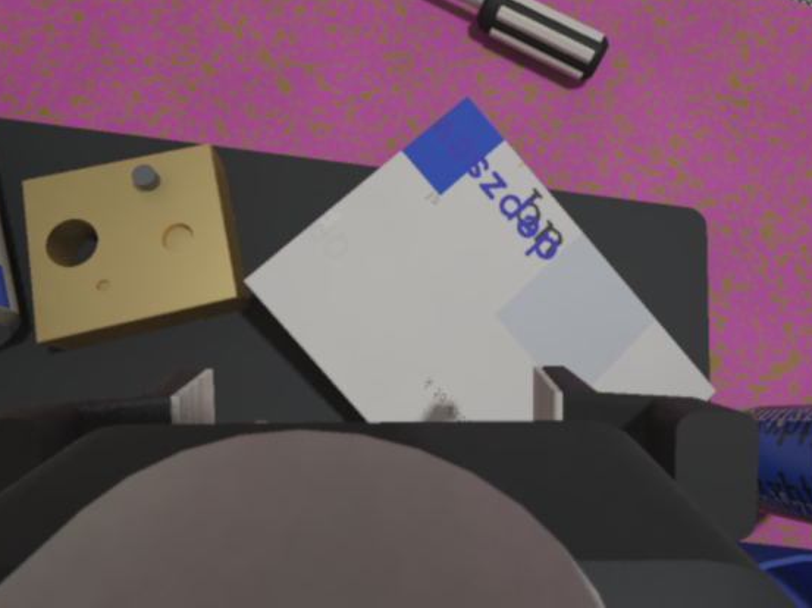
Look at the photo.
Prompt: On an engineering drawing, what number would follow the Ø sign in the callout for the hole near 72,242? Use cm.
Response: 2.1 centimeters.

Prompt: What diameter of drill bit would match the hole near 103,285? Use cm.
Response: 0.5 centimeters.

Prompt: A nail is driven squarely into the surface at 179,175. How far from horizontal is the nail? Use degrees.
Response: 90°.

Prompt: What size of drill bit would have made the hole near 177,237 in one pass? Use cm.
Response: 1.3 centimeters.

